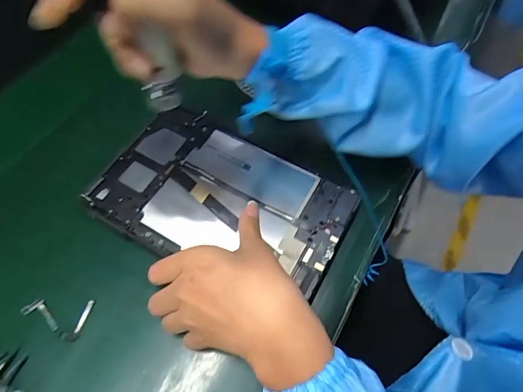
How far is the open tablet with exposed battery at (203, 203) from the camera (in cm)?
35.2
